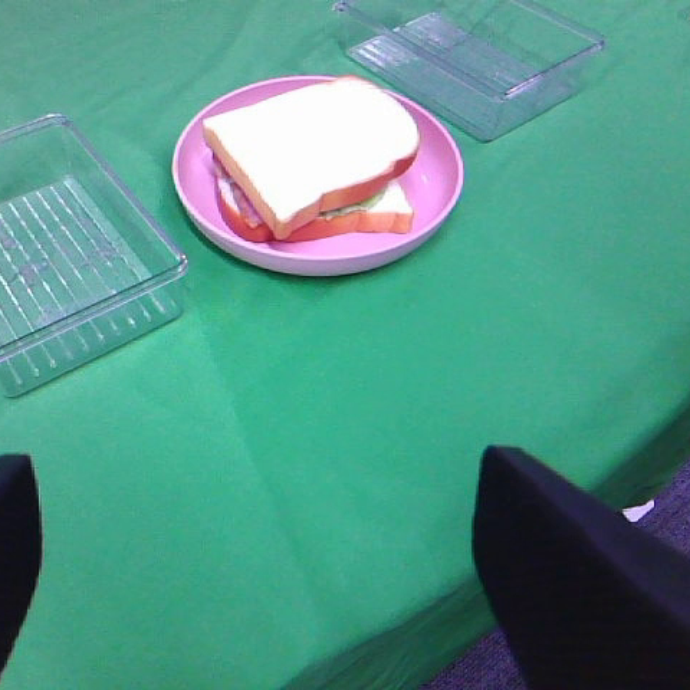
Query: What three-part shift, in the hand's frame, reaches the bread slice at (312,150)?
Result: 4.6 centimetres to the right; 0.3 centimetres up; 40.3 centimetres forward
